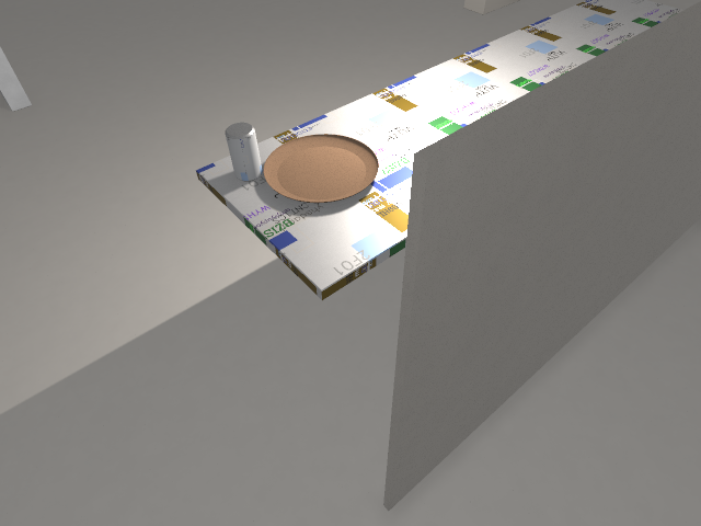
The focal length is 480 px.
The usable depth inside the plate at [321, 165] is 1.8 centimeters.
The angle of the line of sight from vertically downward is 43°.
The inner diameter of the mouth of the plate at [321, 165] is 27.1 centimeters.
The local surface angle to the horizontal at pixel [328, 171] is 0°.
